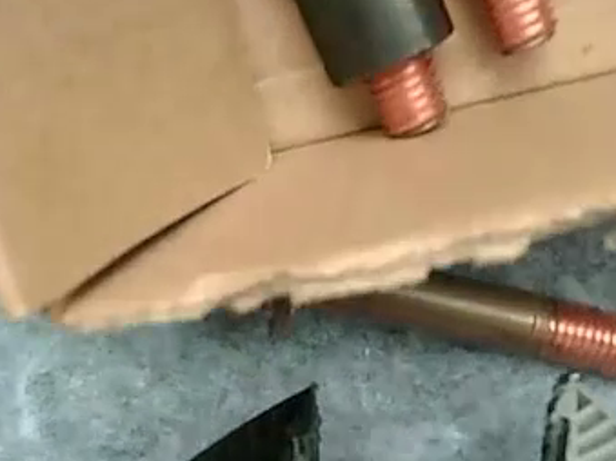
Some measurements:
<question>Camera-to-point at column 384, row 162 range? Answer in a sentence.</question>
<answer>From where the picture was taken, the point at column 384, row 162 is about 10.5 cm away.</answer>
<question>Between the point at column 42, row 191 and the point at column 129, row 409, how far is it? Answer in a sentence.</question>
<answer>distance from the point at column 129, row 409 to the point at column 42, row 191 is roughly 6.7 cm</answer>
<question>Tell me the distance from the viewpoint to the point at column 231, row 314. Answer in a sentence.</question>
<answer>The point at column 231, row 314 lies at roughly 13.4 cm from the camera.</answer>
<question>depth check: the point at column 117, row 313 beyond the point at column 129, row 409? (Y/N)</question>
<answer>N.</answer>
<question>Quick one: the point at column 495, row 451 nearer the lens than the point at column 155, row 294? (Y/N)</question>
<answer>N.</answer>
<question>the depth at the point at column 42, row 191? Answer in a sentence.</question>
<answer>The point at column 42, row 191 appears at a camera distance of 8.1 cm.</answer>
